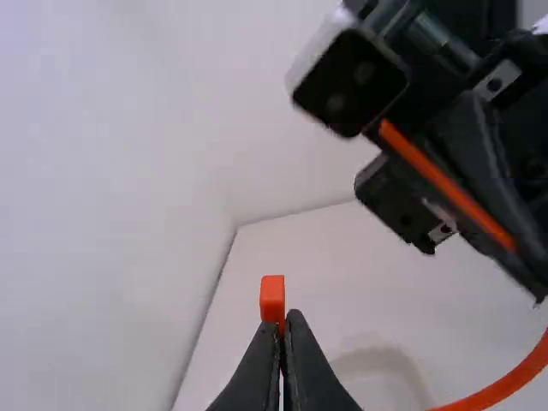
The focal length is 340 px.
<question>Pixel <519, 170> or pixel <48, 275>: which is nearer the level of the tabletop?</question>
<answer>pixel <48, 275></answer>
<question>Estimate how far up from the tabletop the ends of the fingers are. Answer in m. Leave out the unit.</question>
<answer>0.388</answer>
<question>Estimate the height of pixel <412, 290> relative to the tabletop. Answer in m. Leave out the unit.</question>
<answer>0.000</answer>
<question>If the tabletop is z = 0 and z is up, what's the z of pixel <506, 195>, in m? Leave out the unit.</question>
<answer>0.395</answer>
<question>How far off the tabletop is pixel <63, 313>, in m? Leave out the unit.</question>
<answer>0.246</answer>
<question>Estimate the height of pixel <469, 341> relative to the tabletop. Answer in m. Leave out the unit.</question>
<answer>0.000</answer>
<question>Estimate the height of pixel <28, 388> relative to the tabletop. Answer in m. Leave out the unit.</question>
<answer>0.218</answer>
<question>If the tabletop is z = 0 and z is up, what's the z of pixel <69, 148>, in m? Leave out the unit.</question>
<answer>0.420</answer>
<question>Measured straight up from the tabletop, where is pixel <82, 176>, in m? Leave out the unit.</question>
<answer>0.375</answer>
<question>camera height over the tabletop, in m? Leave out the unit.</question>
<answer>0.457</answer>
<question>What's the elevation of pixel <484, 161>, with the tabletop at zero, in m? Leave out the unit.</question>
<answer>0.401</answer>
